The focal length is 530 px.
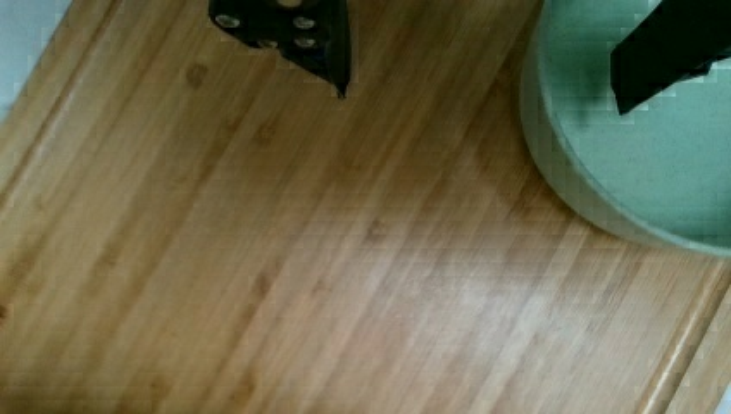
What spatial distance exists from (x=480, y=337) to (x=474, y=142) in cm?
7.5

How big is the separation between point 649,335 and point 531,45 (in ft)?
0.38

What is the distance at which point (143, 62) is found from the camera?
219 mm

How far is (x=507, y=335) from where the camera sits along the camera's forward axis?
0.20m

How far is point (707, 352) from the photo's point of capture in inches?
7.70

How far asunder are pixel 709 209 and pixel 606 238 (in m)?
0.04

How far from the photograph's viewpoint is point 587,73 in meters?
0.20

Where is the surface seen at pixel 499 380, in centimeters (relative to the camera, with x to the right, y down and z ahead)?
(4.7, 6.7, 20.0)

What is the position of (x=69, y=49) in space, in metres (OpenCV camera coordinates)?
(-0.126, -0.064, 0.222)

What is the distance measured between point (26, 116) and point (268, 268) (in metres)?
0.12

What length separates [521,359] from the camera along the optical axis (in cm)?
20.0

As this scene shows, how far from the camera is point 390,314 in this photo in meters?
0.20

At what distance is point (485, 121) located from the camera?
209mm

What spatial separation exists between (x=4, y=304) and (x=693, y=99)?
0.917 ft

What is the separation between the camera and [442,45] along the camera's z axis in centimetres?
21.3

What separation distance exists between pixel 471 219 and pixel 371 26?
8.7 centimetres

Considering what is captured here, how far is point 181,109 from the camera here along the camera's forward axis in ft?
0.71

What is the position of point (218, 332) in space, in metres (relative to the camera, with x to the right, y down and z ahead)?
(-0.061, 0.051, 0.208)
